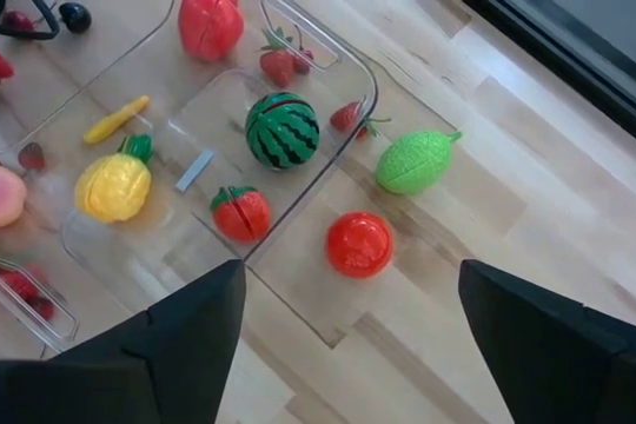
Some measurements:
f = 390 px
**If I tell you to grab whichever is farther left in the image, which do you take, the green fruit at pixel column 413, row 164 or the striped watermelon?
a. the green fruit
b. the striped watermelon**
b

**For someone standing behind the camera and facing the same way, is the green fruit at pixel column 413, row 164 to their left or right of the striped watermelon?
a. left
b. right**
b

